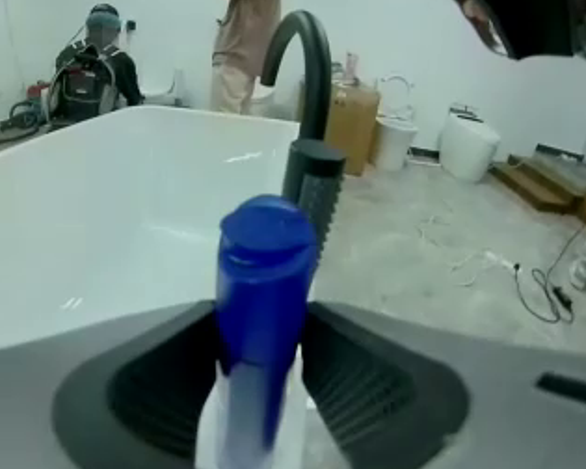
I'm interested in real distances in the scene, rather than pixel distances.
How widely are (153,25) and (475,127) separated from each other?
3284 millimetres

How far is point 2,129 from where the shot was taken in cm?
184.5

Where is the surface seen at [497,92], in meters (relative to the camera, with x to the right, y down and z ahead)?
(2.170, -1.332, 2.350)

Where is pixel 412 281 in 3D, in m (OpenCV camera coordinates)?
(0.515, 0.218, 1.226)

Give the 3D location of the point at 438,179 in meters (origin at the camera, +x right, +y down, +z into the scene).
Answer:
(1.226, -0.415, 2.232)

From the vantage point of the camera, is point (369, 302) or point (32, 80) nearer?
point (369, 302)

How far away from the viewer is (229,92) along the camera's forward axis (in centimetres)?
123.8

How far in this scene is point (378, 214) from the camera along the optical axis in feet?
5.433

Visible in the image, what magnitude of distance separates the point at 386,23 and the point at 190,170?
235.6cm

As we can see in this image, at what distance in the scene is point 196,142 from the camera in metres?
0.956

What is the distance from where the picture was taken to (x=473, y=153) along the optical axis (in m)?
2.146

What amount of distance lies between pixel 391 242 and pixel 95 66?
178.6cm

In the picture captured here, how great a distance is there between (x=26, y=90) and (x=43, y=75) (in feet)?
0.995

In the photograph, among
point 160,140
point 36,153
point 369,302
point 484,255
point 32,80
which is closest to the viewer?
point 36,153

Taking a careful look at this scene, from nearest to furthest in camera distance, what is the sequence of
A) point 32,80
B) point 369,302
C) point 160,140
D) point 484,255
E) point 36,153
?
point 36,153 → point 160,140 → point 369,302 → point 484,255 → point 32,80

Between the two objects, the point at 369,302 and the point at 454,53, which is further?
the point at 454,53

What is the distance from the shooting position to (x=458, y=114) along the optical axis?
2.415 metres

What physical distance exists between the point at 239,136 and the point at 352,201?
98.0 cm

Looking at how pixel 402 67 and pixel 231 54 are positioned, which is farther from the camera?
pixel 402 67

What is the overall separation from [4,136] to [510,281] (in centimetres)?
396.9

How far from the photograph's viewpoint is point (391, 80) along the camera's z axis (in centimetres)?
212.3

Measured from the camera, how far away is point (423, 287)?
120.6cm

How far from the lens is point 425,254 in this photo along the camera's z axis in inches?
55.11
